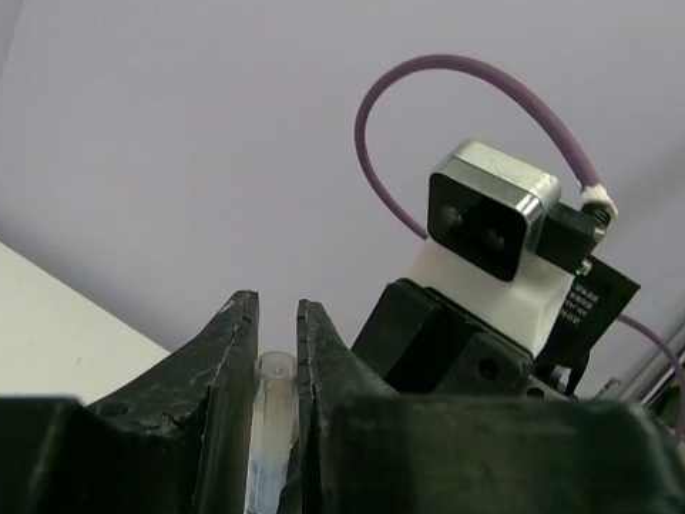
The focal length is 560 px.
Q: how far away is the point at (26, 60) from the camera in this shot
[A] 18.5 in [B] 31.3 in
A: B
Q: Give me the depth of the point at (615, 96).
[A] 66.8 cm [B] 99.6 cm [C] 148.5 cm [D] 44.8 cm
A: A
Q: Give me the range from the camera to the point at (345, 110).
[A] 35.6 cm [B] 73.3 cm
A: B
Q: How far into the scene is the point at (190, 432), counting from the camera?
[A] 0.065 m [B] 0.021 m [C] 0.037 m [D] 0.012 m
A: A
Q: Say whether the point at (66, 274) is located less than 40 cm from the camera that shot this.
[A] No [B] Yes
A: A
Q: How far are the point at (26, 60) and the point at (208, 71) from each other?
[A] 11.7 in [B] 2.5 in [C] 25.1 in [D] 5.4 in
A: A
